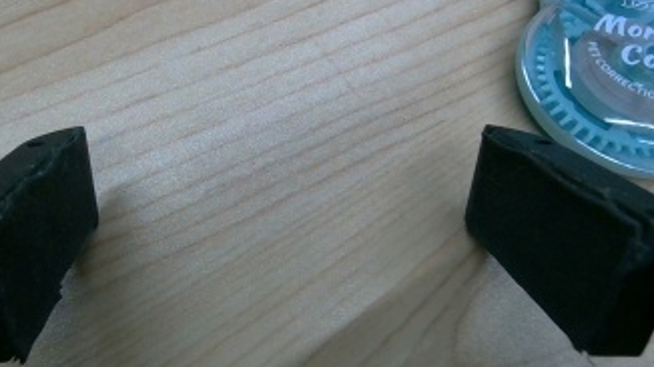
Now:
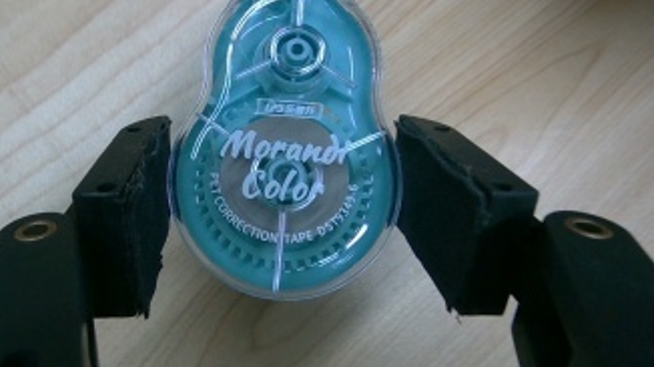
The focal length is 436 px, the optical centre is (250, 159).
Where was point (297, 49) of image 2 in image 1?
moved
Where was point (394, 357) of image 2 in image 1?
out of view
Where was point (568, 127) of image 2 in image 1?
out of view
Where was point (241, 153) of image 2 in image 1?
moved
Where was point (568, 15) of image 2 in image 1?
out of view
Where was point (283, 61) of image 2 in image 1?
moved
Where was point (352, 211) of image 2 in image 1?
out of view
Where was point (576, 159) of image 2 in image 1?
out of view
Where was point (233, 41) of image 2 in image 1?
moved
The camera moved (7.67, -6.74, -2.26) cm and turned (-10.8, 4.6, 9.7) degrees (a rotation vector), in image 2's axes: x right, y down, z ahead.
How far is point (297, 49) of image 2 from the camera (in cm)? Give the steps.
Match in image 1: it moved, so can't triangulate
Estimated depth ≈ 9.3 cm
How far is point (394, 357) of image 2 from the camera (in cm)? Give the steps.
Match in image 1: out of view, so can't triangulate
Estimated depth ≈ 12.4 cm
